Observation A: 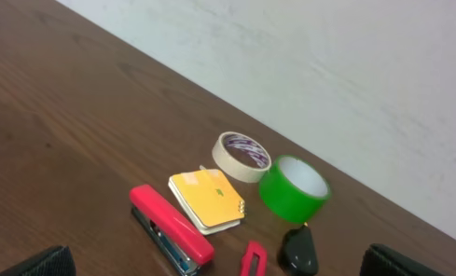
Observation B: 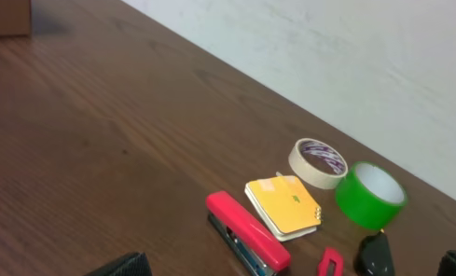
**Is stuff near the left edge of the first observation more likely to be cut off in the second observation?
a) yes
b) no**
b

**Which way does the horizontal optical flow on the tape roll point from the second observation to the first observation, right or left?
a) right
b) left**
b

